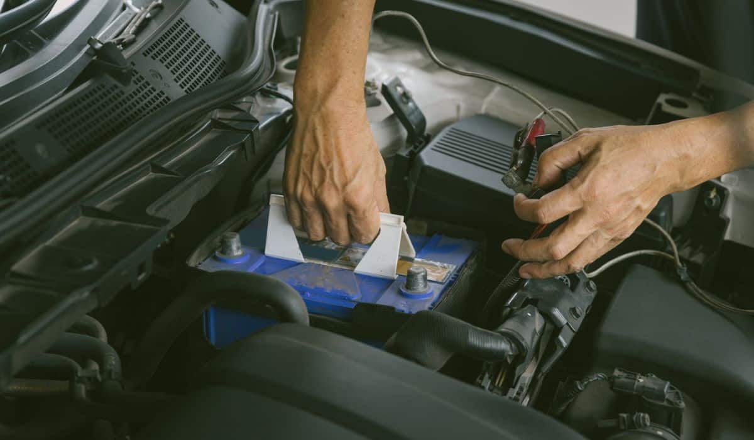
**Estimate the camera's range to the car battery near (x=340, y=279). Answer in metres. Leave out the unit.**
0.968

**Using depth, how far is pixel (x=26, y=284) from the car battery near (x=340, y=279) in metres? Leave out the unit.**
0.292

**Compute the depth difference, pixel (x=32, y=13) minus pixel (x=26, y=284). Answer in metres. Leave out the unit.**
0.188

